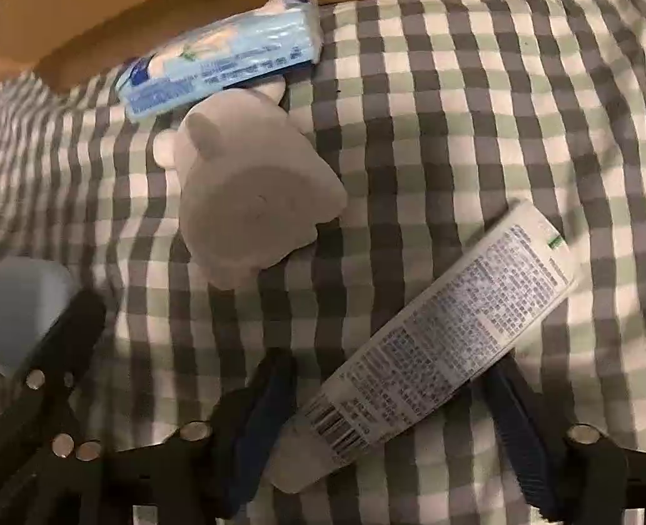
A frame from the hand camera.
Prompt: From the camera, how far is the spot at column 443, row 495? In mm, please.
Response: 95 millimetres.

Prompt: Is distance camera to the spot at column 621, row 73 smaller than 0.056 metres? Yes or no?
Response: no

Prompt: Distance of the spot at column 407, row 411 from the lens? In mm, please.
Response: It's about 102 millimetres away.

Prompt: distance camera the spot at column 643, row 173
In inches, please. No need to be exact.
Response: That's 4 inches.

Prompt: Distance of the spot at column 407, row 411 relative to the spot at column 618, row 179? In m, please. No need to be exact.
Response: Best guess: 0.10 metres.

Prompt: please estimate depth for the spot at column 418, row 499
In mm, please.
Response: I'd estimate 97 millimetres.

